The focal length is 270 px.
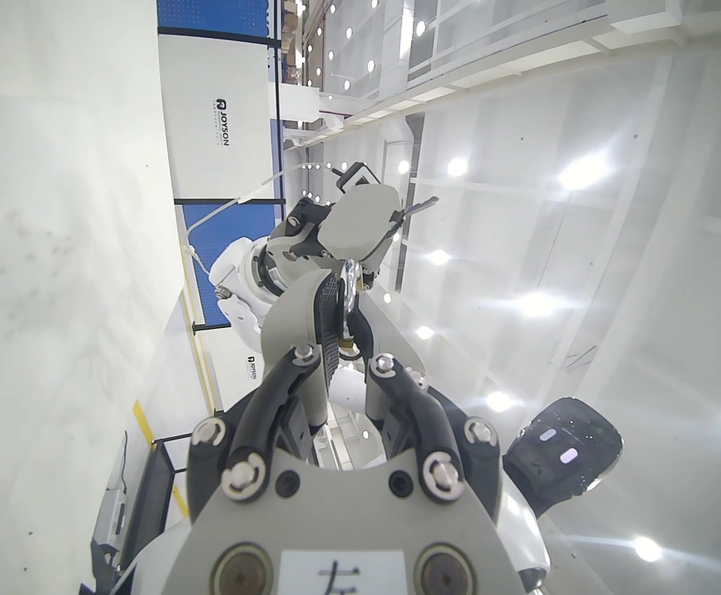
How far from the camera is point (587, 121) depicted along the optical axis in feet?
12.583

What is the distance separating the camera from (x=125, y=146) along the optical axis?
33.8 cm

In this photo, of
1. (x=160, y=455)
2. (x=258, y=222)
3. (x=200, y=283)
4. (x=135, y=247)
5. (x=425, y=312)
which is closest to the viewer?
(x=135, y=247)

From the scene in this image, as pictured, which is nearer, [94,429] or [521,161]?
[94,429]

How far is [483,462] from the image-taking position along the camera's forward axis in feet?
0.221

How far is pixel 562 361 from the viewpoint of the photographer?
432.6 centimetres

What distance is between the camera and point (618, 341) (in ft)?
11.410

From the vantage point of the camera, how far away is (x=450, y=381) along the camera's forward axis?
676.1 centimetres

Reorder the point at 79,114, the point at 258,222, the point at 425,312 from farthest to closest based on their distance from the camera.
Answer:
1. the point at 425,312
2. the point at 258,222
3. the point at 79,114

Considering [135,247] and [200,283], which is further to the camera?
[200,283]

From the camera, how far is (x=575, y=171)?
4099 millimetres

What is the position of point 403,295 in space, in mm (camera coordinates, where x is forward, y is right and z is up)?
(7931, 1573, 81)

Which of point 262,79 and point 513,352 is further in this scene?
point 513,352

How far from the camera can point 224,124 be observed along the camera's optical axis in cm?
246.5

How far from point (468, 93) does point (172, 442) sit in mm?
7513

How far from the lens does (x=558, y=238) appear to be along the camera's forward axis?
14.615 ft

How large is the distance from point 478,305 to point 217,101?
18.748ft

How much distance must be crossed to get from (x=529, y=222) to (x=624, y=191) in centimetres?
143.2

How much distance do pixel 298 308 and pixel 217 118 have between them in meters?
3.117

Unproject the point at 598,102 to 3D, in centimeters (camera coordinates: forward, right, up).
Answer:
(365.0, 374.0, 293.5)

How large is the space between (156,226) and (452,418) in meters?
0.564

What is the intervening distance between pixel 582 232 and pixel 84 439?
5.662 metres

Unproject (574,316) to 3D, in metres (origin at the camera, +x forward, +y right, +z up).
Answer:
(4.202, 3.646, -0.303)
